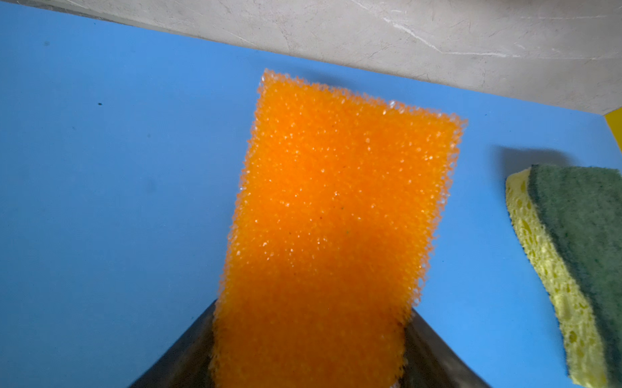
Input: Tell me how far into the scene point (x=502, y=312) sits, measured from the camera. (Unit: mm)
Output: I'd estimate 131 mm.
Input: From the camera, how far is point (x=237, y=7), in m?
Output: 0.300 m from the camera.
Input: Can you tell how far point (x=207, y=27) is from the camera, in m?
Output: Point (x=207, y=27) sits about 0.329 m away.
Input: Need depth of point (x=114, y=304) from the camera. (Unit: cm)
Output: Estimated at 10.0 cm.
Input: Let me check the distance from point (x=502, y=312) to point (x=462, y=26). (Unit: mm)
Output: They're about 324 mm apart.
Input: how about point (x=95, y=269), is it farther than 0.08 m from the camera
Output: Yes
